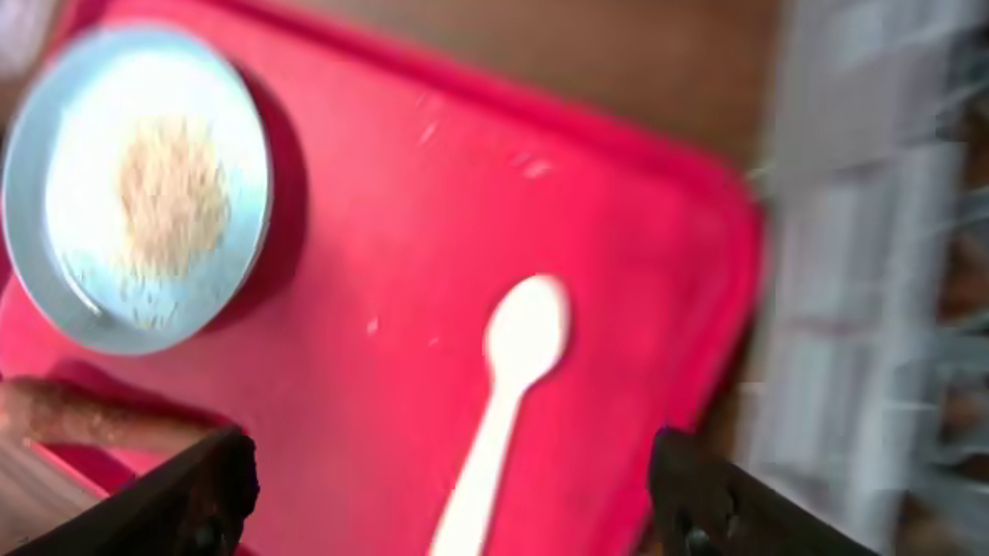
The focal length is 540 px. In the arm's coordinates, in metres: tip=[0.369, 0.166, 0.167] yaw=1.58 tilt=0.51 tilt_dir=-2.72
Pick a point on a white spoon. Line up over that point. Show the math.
White spoon: at (527, 329)
Going straight down, the gripper lands at: (528, 340)
Offset right in the image ~ 0.000 m
Offset up in the image ~ 0.005 m
Image right, in the arm's axes = (cos(yaw), sin(yaw)) = (cos(1.58), sin(1.58)) = (-0.009, 1.000)
Image up, in the arm's axes = (-sin(yaw), cos(yaw)) = (-1.000, -0.009)
Move = offset right * image right + offset up * image up = 0.000 * (-0.009, 1.000) + 0.005 * (-1.000, -0.009) = (-0.005, 0.000) m
New position = tip + move = (0.369, 0.166) + (-0.005, 0.000) = (0.364, 0.166) m
Distance to move = sqrt((-0.005)**2 + 0.000**2) = 0.005 m
Already lined up (within 0.02 m)? 0.005 < 0.02, so yes
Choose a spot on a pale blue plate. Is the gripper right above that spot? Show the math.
Pale blue plate: at (142, 70)
Going straight down, the gripper lands at: (528, 340)
Offset right in the image ~ -0.225 m
Offset up in the image ~ 0.149 m
Image right, in the arm's axes = (cos(yaw), sin(yaw)) = (cos(1.58), sin(1.58)) = (-0.009, 1.000)
Image up, in the arm's axes = (-sin(yaw), cos(yaw)) = (-1.000, -0.009)
Move = offset right * image right + offset up * image up = -0.225 * (-0.009, 1.000) + 0.149 * (-1.000, -0.009) = (-0.147, -0.226) m
New position = tip + move = (0.369, 0.166) + (-0.147, -0.226) = (0.222, -0.060) m
Distance to move = sqrt((-0.147)**2 + (-0.226)**2) = 0.270 m
Lined up (within 0.02 m)? 0.270 >= 0.02, so no
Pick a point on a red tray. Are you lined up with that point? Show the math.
Red tray: at (461, 186)
Going straight down, the gripper lands at: (528, 340)
Offset right in the image ~ -0.034 m
Offset up in the image ~ 0.075 m
Image right, in the arm's axes = (cos(yaw), sin(yaw)) = (cos(1.58), sin(1.58)) = (-0.009, 1.000)
Image up, in the arm's axes = (-sin(yaw), cos(yaw)) = (-1.000, -0.009)
Move = offset right * image right + offset up * image up = -0.034 * (-0.009, 1.000) + 0.075 * (-1.000, -0.009) = (-0.075, -0.035) m
New position = tip + move = (0.369, 0.166) + (-0.075, -0.035) = (0.294, 0.131) m
Distance to move = sqrt((-0.075)**2 + (-0.035)**2) = 0.083 m
Lined up (within 0.02 m)? 0.083 >= 0.02, so no
